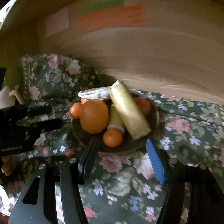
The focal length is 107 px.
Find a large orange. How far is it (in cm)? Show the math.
Pixel: (94, 116)
Edge pixels: (80, 116), (109, 116)
Apparent size = 109 − 80 = 29 px
Actual size ≈ 5.2 cm
Depth = focal length × actual size ÷ apparent size = 107 × 5.2 ÷ 29 = 19.2 cm
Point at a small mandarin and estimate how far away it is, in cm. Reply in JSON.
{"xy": [112, 137], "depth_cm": 17.7}
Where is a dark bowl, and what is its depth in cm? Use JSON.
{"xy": [152, 118], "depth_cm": 22.3}
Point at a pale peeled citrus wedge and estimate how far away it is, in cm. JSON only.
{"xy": [95, 94], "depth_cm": 20.8}
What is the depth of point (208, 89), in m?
0.237
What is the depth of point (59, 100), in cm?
29.9
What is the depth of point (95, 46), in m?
0.272
